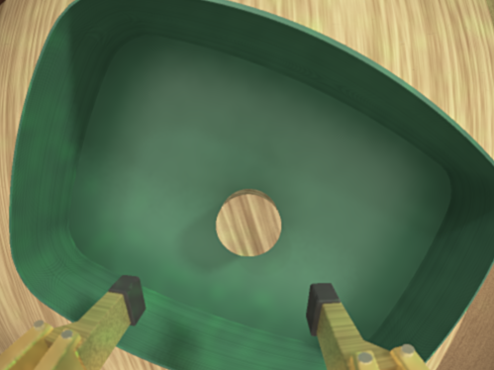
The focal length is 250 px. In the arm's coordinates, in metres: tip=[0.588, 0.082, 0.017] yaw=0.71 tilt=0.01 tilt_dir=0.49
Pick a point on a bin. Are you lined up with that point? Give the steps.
Bin: pixel (216, 127)
Going straight down, the gripper lands at: (232, 251)
Offset right in the image: about -0.012 m
Offset up in the image: about 0.081 m
Image right, in the arm's axes = (cos(yaw), sin(yaw)) = (cos(0.71), sin(0.71)) = (0.758, 0.652)
Image up, in the arm's axes = (-sin(yaw), cos(yaw)) = (-0.652, 0.758)
Move = offset right * image right + offset up * image up = -0.012 * (0.758, 0.652) + 0.081 * (-0.652, 0.758) = (-0.062, 0.054) m
Target = tip + move = (0.588, 0.082) + (-0.062, 0.054) = (0.526, 0.136) m
Length of the move = sqrt((-0.062)^2 + 0.054^2) = 0.082 m
Lined up (within 0.02 m)? 0.082 >= 0.02, so no
